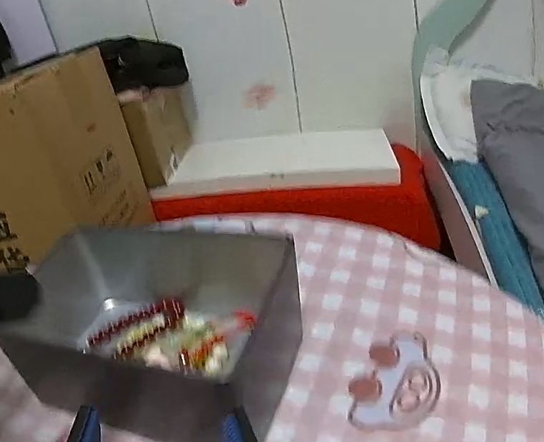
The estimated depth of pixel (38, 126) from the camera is 70.2 cm.
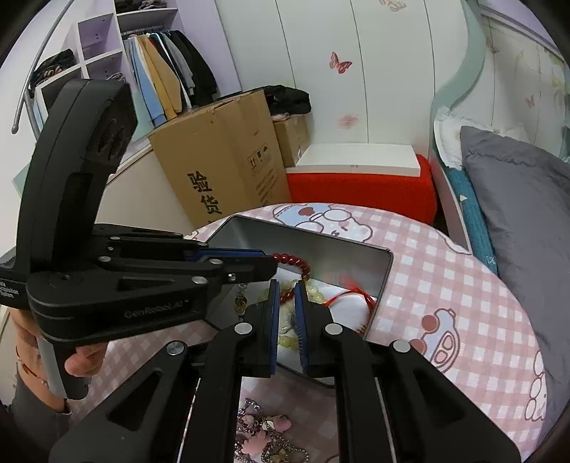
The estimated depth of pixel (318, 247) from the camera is 16.7 cm.
